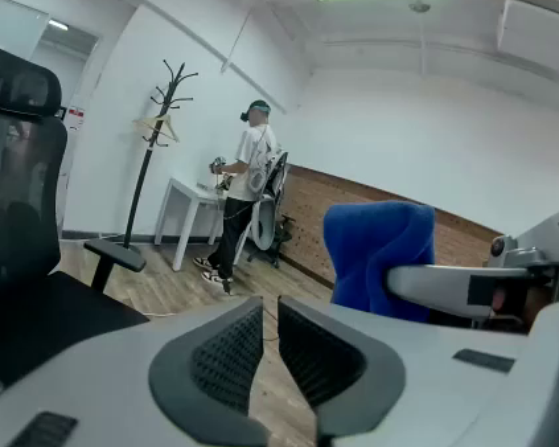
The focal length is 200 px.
<question>What is the distance between the camera and the spot at column 286, row 192? No need to be exact.</question>
<answer>10ft</answer>
<question>From where this photo was taken, how far away is the spot at column 186, row 224? No need to be exact.</question>
<answer>5ft</answer>
<question>is the spot at column 455, row 217 closer than 3ft to the camera
Yes or no?</question>
<answer>No</answer>
<question>Please compute the straight-line distance between the spot at column 226, row 65 and the spot at column 455, row 217. No need to be exact.</question>
<answer>10ft</answer>
<question>Range to the spot at column 353, row 144? No need to be exact.</question>
<answer>8ft</answer>
<question>distance from camera to the spot at column 402, row 150? No need to be exact.</question>
<answer>7ft</answer>
<question>What's the camera's distance to the spot at column 226, row 65? No need to be exact.</question>
<answer>6ft</answer>
